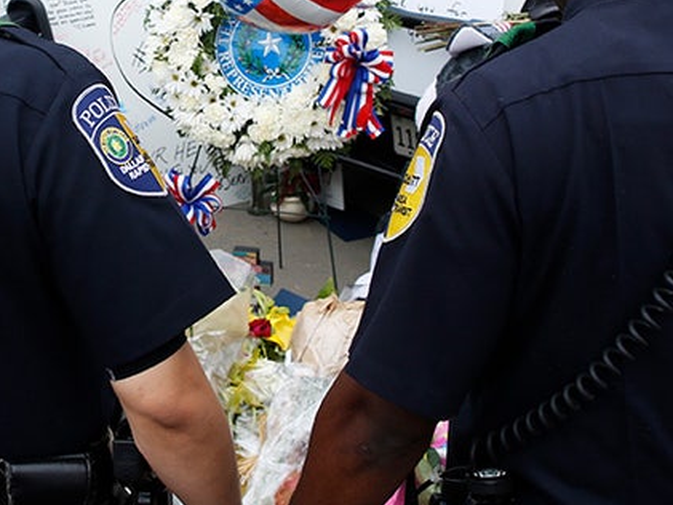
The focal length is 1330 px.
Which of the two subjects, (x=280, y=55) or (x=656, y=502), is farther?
(x=280, y=55)

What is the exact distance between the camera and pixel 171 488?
82.9 inches

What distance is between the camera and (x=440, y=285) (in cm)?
181

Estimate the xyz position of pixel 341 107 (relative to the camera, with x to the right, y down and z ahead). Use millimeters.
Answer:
(12, -429, 3947)

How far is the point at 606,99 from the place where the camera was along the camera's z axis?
1.78 metres

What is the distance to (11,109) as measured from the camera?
187 cm

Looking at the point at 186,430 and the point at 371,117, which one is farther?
the point at 371,117

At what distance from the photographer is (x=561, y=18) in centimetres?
194

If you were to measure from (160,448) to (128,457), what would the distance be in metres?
0.09

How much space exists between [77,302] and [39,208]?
0.15 m

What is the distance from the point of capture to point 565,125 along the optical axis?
177 centimetres

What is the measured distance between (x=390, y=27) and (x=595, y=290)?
3.42 metres

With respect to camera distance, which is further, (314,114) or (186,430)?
(314,114)

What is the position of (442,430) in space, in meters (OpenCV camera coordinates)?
(0.28, 0.47, 3.64)

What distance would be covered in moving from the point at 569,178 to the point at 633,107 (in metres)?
0.12

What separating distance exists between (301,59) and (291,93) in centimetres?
12

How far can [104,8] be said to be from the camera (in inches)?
173

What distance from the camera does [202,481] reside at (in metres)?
2.10

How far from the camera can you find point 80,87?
77.0 inches

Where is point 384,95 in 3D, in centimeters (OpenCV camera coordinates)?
(16, -54, 458)

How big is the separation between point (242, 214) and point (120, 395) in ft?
11.8
